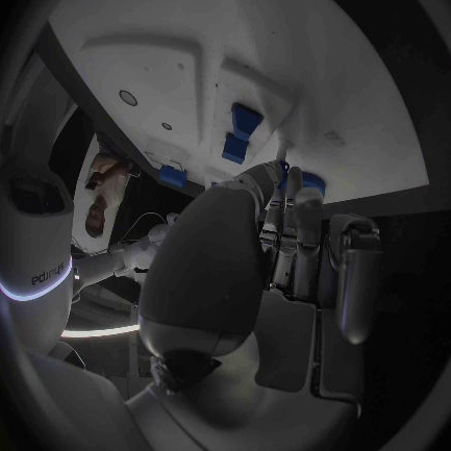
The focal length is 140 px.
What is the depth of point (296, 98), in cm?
8.2
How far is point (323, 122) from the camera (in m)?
0.091
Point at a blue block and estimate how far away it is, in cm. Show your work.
Location: (245, 121)
Edges: (235, 137), (249, 108)
Span in pixels = sqrt((249 - 235)^2 + (137 - 108)^2) = 32 px
Physical span: about 2.1 cm
Depth = focal length * physical span / span in pixels = 140 * 2.1 / 32 = 9.2 cm
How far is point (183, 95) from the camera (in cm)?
9.3
